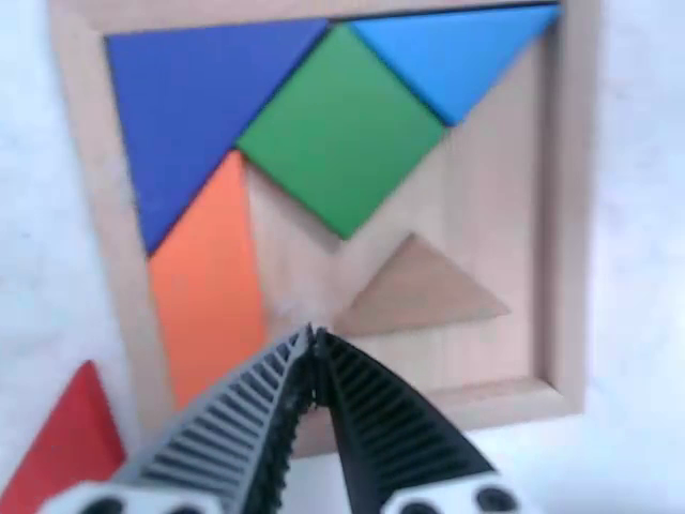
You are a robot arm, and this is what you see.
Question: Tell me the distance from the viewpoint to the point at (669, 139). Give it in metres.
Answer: 0.135m.

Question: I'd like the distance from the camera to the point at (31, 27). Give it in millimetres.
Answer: 115mm.

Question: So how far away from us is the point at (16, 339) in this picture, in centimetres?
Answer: 13.1cm.

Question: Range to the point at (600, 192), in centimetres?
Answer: 13.7cm.

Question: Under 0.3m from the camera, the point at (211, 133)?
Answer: Yes.

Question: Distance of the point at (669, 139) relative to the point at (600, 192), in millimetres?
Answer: 23mm.

